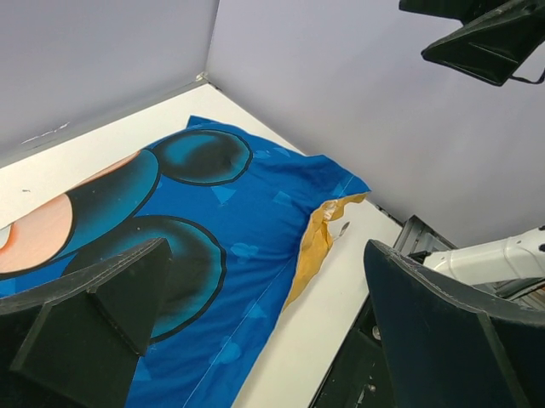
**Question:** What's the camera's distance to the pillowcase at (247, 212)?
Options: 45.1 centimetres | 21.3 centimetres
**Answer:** 45.1 centimetres

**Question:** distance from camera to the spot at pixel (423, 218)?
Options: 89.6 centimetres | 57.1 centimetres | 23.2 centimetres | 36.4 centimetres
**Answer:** 89.6 centimetres

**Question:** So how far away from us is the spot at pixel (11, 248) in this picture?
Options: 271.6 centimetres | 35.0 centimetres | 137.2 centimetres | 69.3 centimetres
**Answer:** 35.0 centimetres

